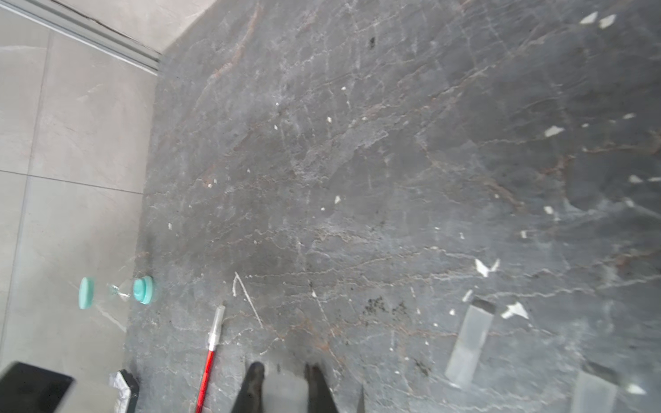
Can you tell me whether the pulled cap at (283, 405) or the capped red knife at (206, 378) is closer to the camera? It looks like the pulled cap is nearer.
Can you tell me whether point (541, 371) or point (206, 354) is closer to the camera? It looks like point (541, 371) is nearer.
Can you tell me whether point (599, 162) or point (376, 92) is closer to the camera? It looks like point (599, 162) is nearer.
Can you tell me whether point (388, 173) or point (632, 49) is closer to the camera? It looks like point (632, 49) is nearer.
What's the depth of point (540, 74) in this frame? It's about 18.2 cm away.
